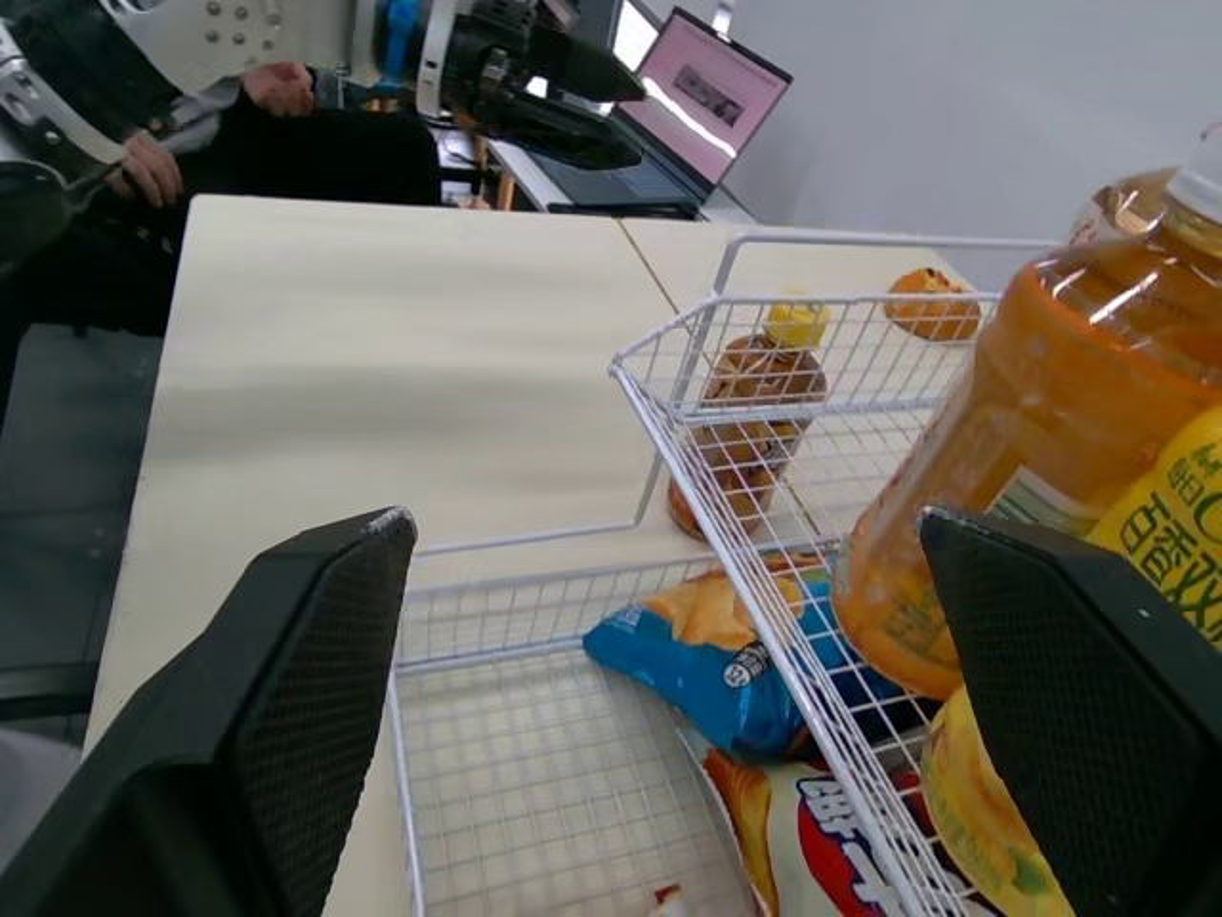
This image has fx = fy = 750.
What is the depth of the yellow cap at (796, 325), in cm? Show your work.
Actual size ≈ 2.8 cm
Edges: (766, 323), (823, 328)
Size in the image = sqrt((823 - 766)^2 + (328 - 323)^2) = 57 px
Depth = focal length * actual size / size in the image = 750 * 2.8 / 57 = 36.8 cm
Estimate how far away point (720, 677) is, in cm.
27.4
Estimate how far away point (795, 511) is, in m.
0.477
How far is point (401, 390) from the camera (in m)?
0.487
